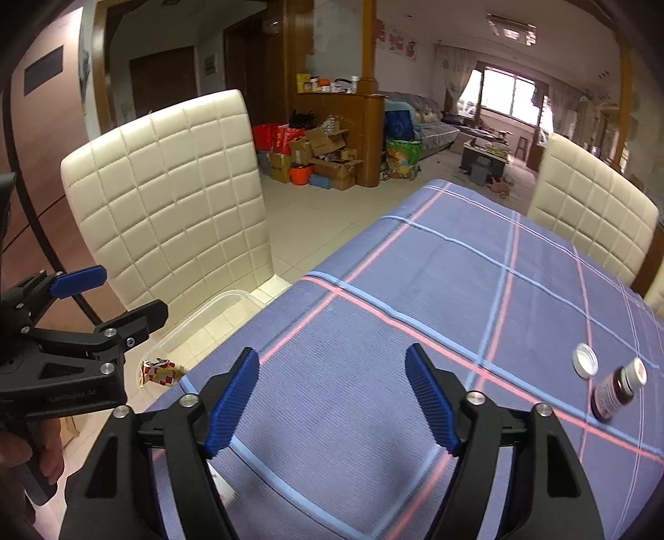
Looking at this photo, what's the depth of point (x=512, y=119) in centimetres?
About 353.4 cm.

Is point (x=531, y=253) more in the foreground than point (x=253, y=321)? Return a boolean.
False

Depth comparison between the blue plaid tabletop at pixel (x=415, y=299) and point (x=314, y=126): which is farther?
Point (x=314, y=126).

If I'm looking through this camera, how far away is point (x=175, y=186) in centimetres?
About 38.7 cm.

